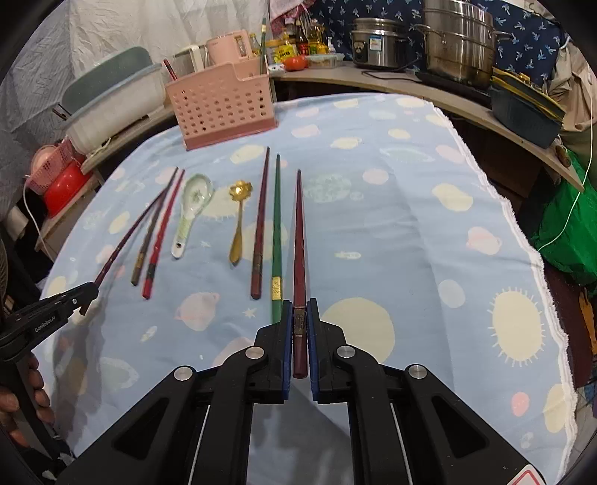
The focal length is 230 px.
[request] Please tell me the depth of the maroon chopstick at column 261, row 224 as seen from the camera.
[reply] Close to 8.9 inches.
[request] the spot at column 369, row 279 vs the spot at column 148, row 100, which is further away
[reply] The spot at column 148, row 100 is farther.
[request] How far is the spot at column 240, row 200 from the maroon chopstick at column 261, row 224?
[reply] Straight line: 2.2 inches.
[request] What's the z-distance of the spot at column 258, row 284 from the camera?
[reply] The camera is 7.1 inches from the spot at column 258, row 284.
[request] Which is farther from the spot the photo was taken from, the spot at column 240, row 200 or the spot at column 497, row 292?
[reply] Probably the spot at column 240, row 200.
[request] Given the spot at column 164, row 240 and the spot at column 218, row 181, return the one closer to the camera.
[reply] Closer: the spot at column 164, row 240
